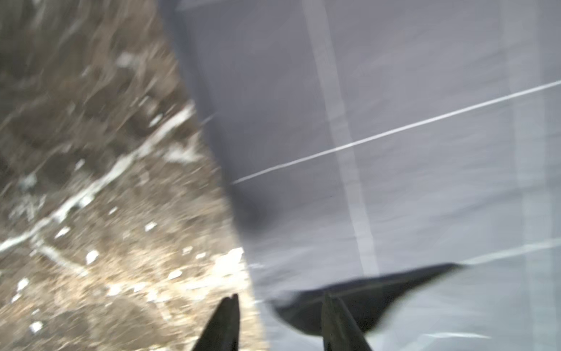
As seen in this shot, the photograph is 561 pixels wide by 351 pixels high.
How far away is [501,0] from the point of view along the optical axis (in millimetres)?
118

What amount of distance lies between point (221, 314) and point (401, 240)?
10.8 cm

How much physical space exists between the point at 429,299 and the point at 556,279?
0.247 feet

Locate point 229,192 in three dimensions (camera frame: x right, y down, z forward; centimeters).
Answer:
(-3.1, 0.9, 14.6)

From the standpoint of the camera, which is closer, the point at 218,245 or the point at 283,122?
the point at 283,122

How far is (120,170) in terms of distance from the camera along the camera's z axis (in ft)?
0.483

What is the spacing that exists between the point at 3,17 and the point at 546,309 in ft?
1.153

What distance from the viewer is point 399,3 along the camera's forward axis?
0.119 meters

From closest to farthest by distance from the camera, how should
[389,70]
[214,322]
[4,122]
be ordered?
[214,322] < [389,70] < [4,122]

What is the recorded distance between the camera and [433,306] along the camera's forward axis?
0.149 metres

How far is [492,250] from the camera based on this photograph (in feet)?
0.458

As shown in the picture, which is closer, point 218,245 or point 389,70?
point 389,70

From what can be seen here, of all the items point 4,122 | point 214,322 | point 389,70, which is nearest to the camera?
point 214,322

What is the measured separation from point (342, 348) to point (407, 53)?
12.7cm

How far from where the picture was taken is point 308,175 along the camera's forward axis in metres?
0.139

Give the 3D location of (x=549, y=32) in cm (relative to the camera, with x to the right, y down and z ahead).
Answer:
(13.8, -6.9, 12.0)

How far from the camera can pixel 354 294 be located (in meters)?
0.154

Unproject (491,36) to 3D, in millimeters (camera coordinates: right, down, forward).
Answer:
(108, -67, 121)

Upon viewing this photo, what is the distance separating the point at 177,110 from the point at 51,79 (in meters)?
0.073

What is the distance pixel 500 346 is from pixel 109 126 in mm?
272

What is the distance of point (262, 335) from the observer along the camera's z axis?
16.5 cm

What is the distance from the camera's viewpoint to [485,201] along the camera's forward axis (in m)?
0.134

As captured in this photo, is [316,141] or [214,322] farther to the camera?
[316,141]
